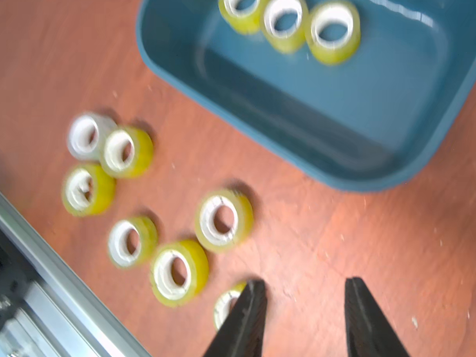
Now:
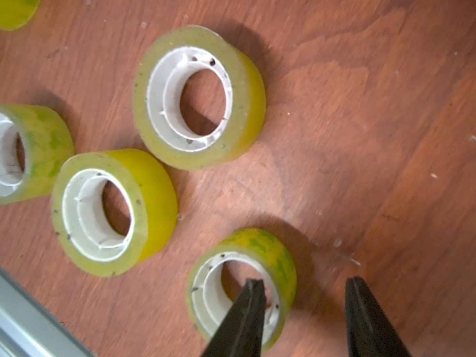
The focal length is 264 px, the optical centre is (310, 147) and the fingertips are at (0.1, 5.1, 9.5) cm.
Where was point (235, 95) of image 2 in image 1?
[239, 219]
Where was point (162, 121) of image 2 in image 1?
[206, 228]
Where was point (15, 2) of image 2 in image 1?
[139, 167]
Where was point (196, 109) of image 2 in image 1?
[221, 221]
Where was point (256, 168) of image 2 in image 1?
[247, 250]
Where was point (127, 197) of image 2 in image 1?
[187, 266]
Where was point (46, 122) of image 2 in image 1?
[147, 226]
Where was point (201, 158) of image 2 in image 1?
[223, 248]
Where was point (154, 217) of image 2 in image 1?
[199, 276]
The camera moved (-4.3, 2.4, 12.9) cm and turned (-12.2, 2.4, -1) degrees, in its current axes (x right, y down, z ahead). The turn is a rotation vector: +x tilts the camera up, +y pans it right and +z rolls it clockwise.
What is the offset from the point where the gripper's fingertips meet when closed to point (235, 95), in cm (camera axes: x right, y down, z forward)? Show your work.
In image 1: (239, 219)
Lens distortion: small, but non-square pixels can throw off triangulation
Estimated depth ≈ 9.2 cm
Right of the camera = (x - centre x) * depth / focal length = (235 - 310) * 9.2 / 264 = -2.6 cm
Down from the camera = (y - centre y) * depth / focal length = (95 - 147) * 9.2 / 264 = -1.8 cm
From the fingertips = (right, down, depth) - fingertips = (-2.6, -1.8, 9.2) - (0.1, 5.1, 9.5) = (-2.7, -6.9, -0.3) cm
If I closed now, would that point be between the fingertips? no
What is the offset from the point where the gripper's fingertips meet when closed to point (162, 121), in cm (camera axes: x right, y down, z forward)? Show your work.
In image 1: (206, 228)
Lens distortion: small, but non-square pixels can throw off triangulation
Estimated depth ≈ 10.0 cm
Right of the camera = (x - centre x) * depth / focal length = (162 - 310) * 10.0 / 264 = -5.6 cm
Down from the camera = (y - centre y) * depth / focal length = (121 - 147) * 10.0 / 264 = -1.0 cm
From the fingertips = (right, down, depth) - fingertips = (-5.6, -1.0, 10.0) - (0.1, 5.1, 9.5) = (-5.7, -6.1, 0.5) cm
If I closed now, would that point be between the fingertips? no
